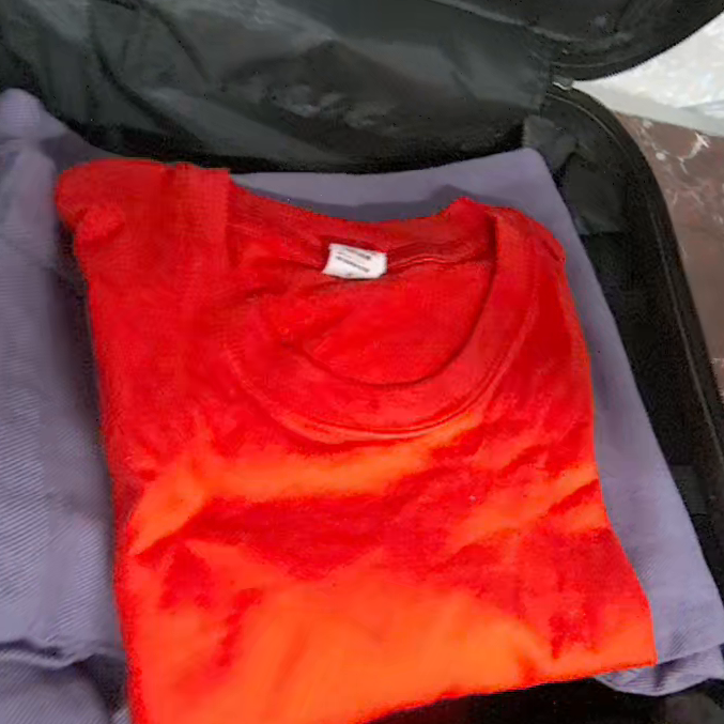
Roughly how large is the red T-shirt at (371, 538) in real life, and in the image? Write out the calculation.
Physical size ≈ 19.4 cm
Edges: (329, 219), (394, 712)
Size in pixels = sqrt((394 - 329)^2 + (712 - 219)^2) = 497 px
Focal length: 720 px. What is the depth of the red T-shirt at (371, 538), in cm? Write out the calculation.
Distance from the camera = focal length * physical size / size in pixels = 720 * 19.4 / 497 = 28.1 cm
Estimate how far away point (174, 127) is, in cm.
37.0
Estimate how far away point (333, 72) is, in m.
0.354
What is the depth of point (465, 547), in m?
0.296
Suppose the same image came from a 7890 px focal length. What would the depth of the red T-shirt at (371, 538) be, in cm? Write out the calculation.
Distance from the camera = focal length * physical size / size in pixels = 7890 * 19.4 / 497 = 308.0 cm
